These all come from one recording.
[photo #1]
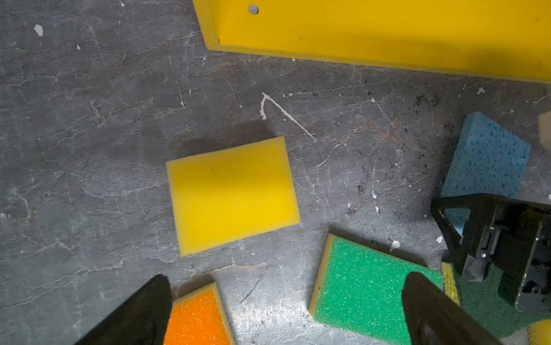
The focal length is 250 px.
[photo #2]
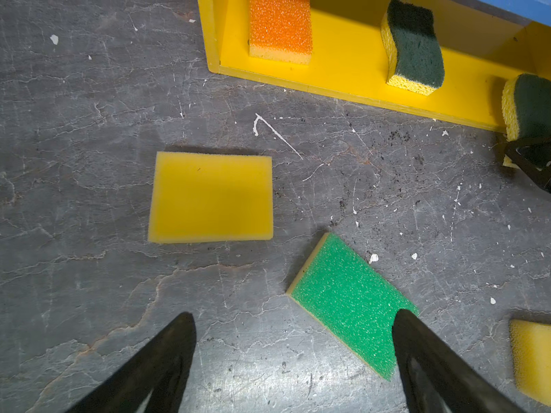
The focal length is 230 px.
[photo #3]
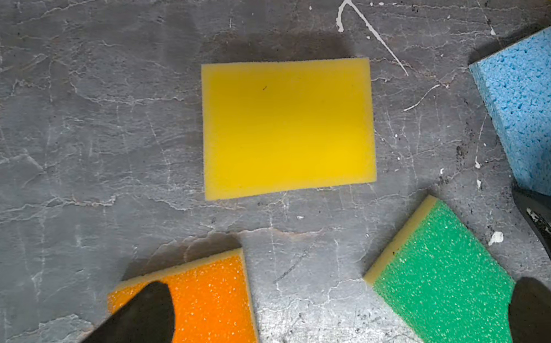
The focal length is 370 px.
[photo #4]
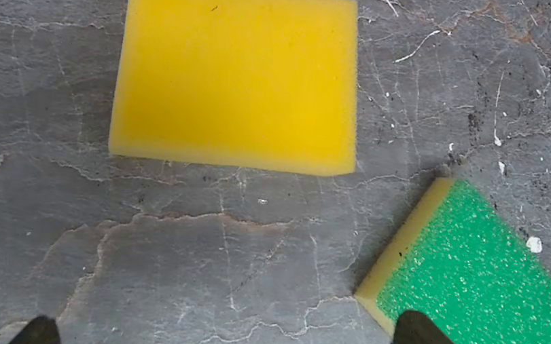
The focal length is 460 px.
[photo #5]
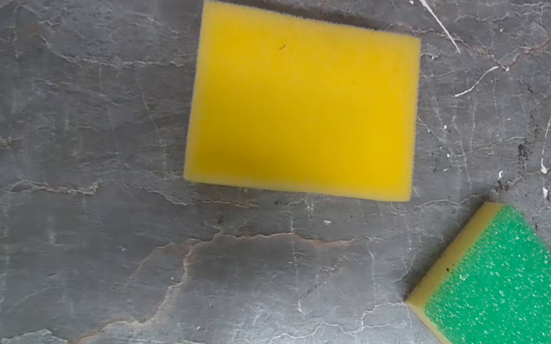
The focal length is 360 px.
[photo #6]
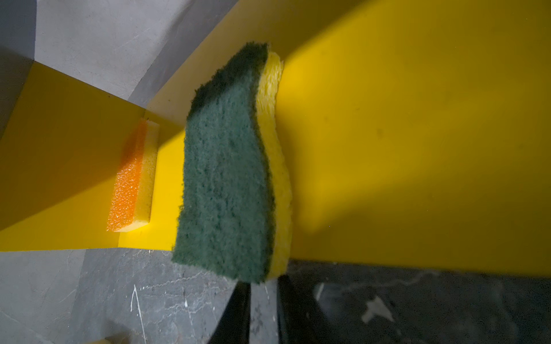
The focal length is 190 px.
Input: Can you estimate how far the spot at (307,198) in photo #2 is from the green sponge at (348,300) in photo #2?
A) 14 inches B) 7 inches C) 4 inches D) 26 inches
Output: C
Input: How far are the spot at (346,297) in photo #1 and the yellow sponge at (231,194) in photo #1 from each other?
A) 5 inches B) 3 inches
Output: A
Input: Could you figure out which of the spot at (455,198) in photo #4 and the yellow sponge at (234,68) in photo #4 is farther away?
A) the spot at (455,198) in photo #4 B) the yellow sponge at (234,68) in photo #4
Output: A
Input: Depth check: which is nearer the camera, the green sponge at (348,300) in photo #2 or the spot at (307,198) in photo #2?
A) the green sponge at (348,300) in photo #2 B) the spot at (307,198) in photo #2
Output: A
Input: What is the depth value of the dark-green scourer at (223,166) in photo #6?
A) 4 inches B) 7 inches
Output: A
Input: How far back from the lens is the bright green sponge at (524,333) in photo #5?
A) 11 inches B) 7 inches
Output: B
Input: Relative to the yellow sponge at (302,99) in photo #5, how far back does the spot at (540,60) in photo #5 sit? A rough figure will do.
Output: 2 inches
